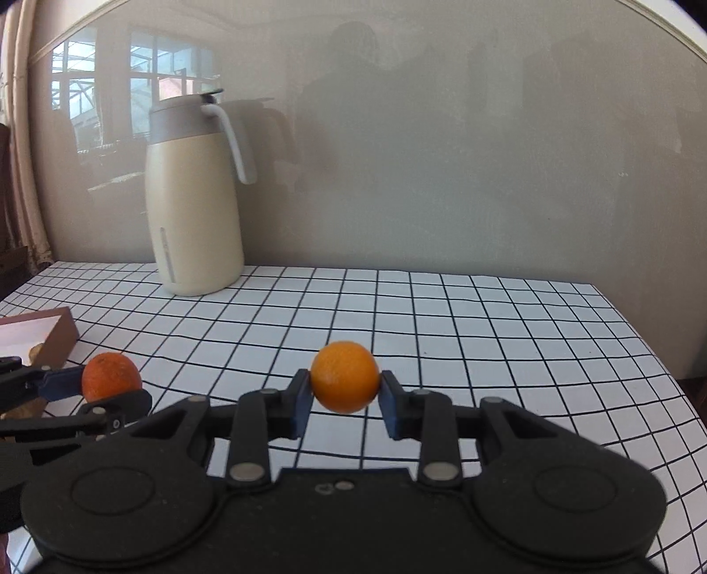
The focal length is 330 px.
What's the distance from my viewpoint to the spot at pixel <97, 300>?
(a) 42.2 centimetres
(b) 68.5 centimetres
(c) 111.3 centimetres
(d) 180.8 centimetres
a
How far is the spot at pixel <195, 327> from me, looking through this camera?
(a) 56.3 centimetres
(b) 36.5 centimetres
b
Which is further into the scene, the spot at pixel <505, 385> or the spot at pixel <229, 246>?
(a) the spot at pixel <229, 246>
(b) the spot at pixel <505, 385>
a
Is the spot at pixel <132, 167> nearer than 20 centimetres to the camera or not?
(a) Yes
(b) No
b
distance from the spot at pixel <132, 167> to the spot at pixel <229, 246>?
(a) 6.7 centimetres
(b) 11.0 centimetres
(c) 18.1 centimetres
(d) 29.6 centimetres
d
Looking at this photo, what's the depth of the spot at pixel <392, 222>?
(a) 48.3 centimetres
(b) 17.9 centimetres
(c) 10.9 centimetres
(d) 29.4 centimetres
a
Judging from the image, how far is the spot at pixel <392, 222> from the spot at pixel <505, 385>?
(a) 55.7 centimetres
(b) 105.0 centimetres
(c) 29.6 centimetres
c
